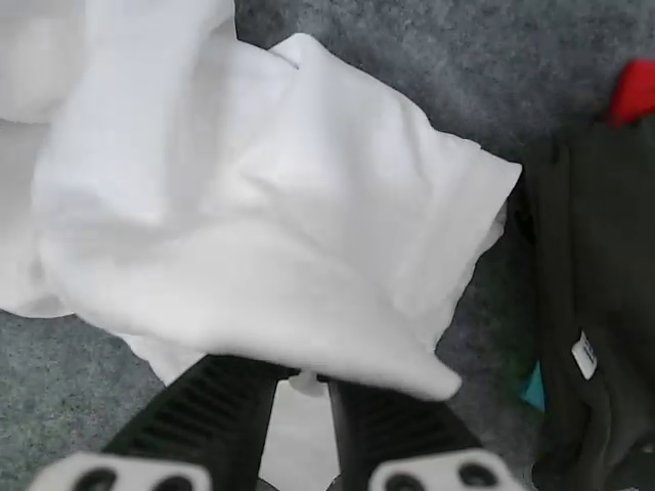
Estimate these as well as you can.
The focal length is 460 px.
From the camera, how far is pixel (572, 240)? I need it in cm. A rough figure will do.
Around 18 cm
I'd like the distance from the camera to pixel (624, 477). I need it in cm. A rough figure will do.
Around 21 cm
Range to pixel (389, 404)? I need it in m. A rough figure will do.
Around 0.10 m
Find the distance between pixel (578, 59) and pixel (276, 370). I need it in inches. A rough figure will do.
Around 8 in
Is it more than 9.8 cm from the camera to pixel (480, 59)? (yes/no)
Yes
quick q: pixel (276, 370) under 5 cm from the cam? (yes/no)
No
